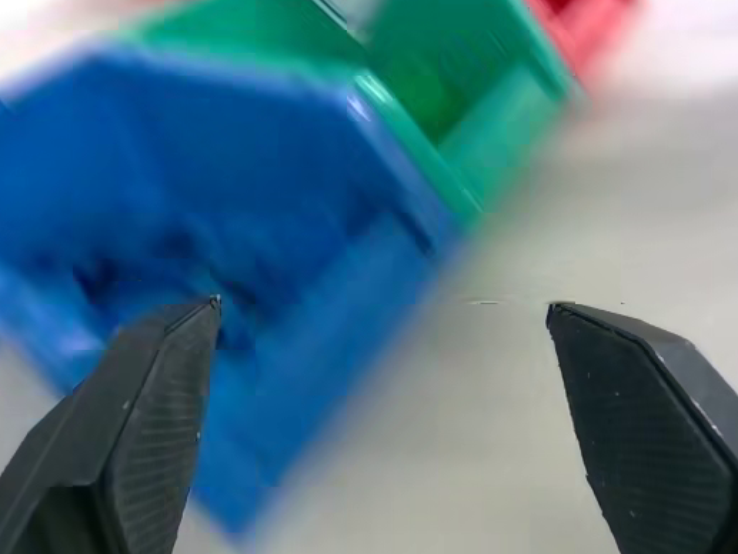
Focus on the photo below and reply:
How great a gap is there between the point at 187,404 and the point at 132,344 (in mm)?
14

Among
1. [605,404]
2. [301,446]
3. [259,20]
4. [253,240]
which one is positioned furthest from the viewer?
[259,20]

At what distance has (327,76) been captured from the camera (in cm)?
17.4

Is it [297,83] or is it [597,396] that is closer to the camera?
[597,396]

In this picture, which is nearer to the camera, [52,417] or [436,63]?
[52,417]

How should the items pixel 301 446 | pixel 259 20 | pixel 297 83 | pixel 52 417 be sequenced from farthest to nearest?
pixel 259 20 > pixel 297 83 > pixel 301 446 > pixel 52 417

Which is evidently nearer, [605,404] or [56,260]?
[605,404]

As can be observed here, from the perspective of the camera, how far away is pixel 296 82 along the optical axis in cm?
17.4

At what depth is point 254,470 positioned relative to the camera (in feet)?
0.428

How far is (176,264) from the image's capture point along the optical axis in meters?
0.224

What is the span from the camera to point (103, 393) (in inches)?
2.54

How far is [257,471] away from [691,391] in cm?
9.6

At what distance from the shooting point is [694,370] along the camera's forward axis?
70 mm

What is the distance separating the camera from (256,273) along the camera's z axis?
20.9cm

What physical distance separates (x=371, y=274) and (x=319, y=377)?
34mm

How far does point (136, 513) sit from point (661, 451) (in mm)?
63

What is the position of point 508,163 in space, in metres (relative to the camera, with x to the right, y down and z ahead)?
(0.054, -0.044, 0.222)

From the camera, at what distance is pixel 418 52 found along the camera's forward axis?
28.0cm

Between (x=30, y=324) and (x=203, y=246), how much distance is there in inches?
3.87

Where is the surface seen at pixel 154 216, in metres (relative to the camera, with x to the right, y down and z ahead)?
(-0.094, -0.027, 0.243)

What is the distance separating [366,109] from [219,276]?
88mm

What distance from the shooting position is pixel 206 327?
92 mm

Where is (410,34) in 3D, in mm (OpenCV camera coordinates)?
(20, -119, 278)
